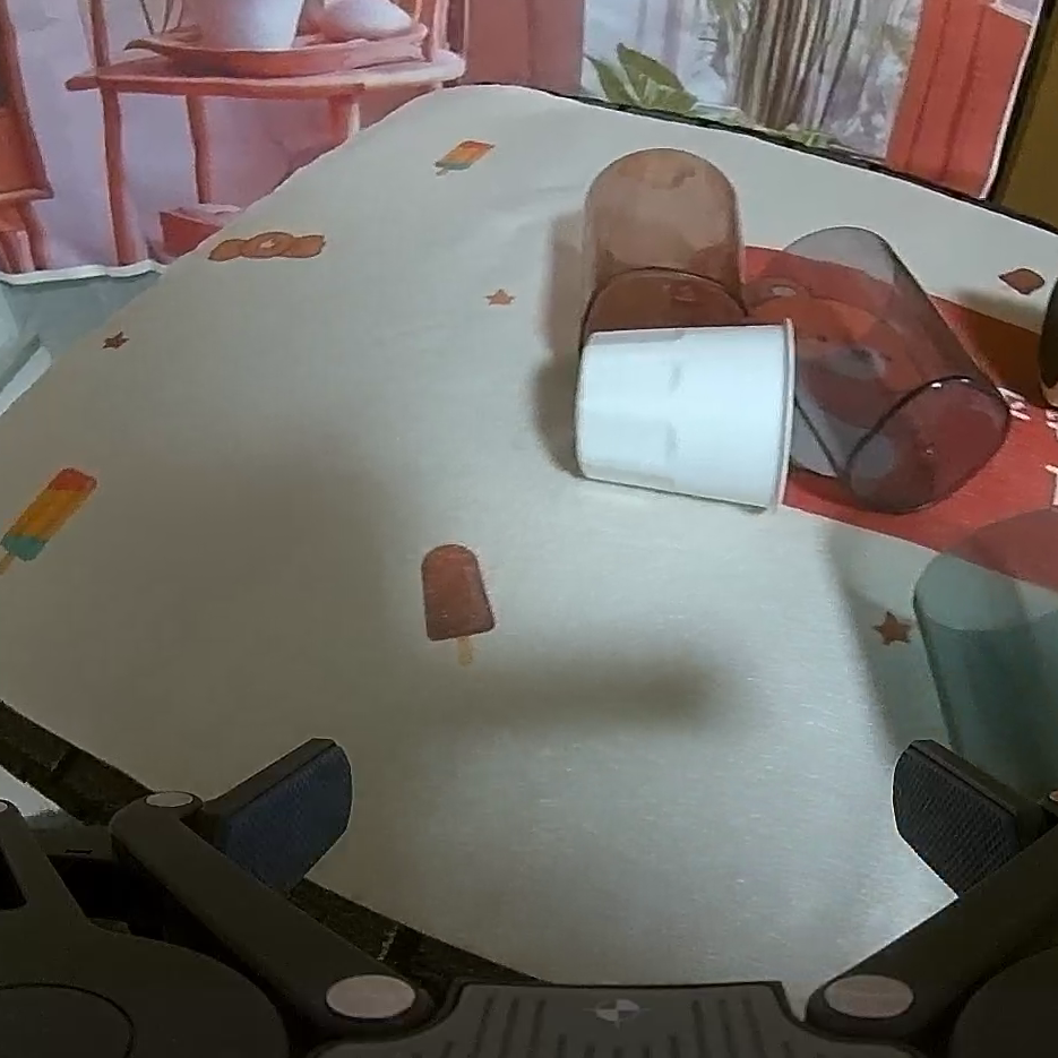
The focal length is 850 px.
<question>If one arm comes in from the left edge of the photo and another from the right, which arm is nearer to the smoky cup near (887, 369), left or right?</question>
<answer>right</answer>
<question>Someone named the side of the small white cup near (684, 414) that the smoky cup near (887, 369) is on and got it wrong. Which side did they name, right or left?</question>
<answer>left</answer>
